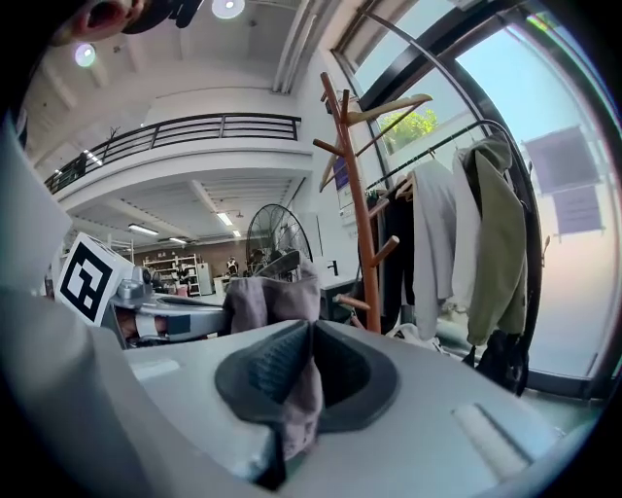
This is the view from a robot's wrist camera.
Question: What's the z-distance of the spot at column 195, row 204 from the camera (feet)? Return JSON.
Answer: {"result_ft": 9.5}

Question: From where this photo was taken, how far away is the spot at column 401, row 162 (feet)? Return JSON.
Answer: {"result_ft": 3.6}

Question: So how far away from us is the spot at column 441, row 230 in this picture (feet)? Return JSON.
Answer: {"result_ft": 1.5}

Question: Compute the norm of the vector from the spot at column 271, row 196 to the spot at column 401, row 162. (in feet) Return JSON.
Answer: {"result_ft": 9.8}

Question: How far is the spot at column 195, row 204 away from the spot at column 340, row 228 (feet)? Return JSON.
Answer: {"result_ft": 11.5}

